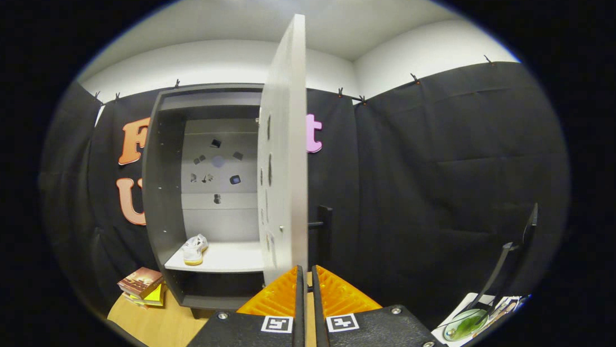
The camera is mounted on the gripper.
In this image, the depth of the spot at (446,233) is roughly 24in.
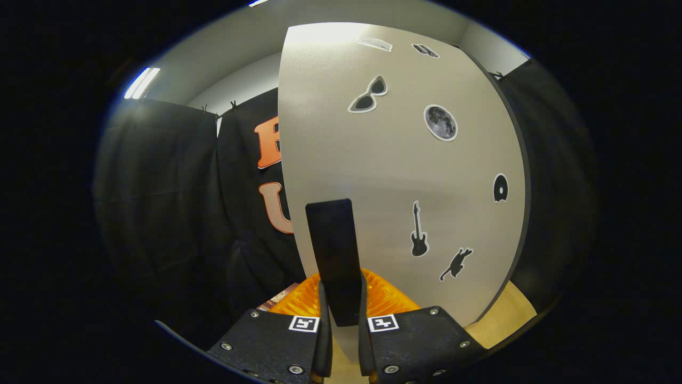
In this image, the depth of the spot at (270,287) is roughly 33in.
